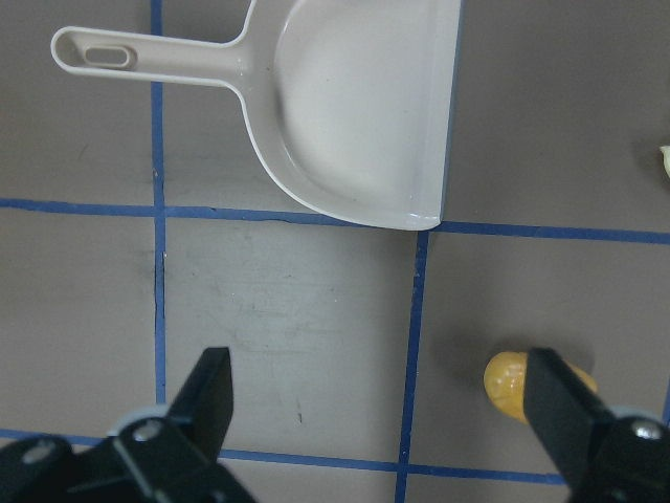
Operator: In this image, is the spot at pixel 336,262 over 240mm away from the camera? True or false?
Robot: True.
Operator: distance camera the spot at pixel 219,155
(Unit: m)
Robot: 0.432m.
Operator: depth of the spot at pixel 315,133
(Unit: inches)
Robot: 16.9in.
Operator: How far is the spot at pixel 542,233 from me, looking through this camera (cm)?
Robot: 43.0cm.
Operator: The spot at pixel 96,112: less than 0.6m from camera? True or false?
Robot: True.
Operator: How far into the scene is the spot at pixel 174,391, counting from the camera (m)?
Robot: 0.453m.
